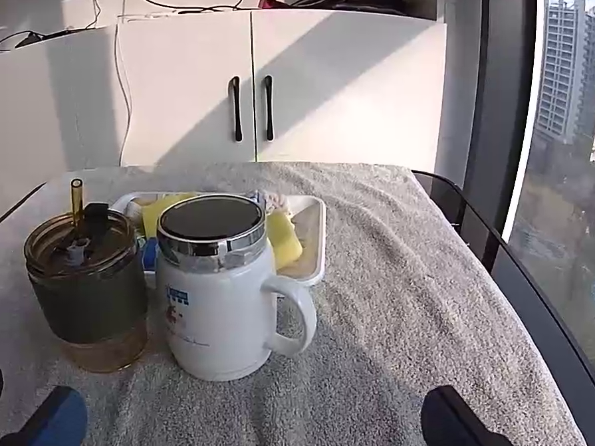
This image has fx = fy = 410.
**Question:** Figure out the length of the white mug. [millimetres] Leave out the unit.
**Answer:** 135

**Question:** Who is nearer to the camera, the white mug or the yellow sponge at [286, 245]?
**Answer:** white mug

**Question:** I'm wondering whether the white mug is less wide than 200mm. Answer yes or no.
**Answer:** yes

